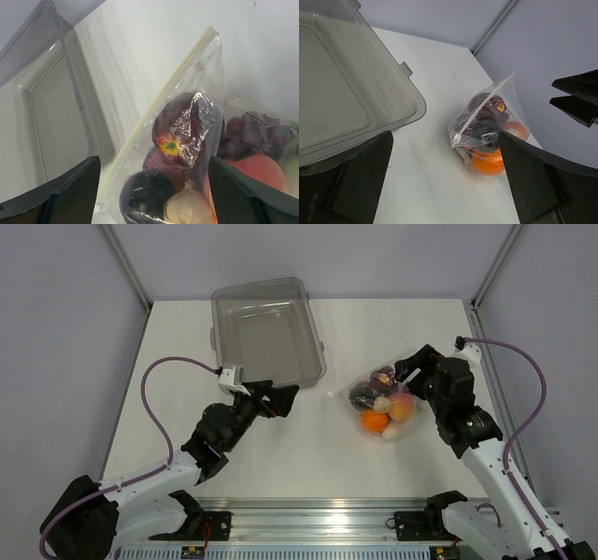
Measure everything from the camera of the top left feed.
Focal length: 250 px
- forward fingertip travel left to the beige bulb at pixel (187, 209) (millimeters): 12
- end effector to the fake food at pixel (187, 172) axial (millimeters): 48
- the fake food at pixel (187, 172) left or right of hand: right
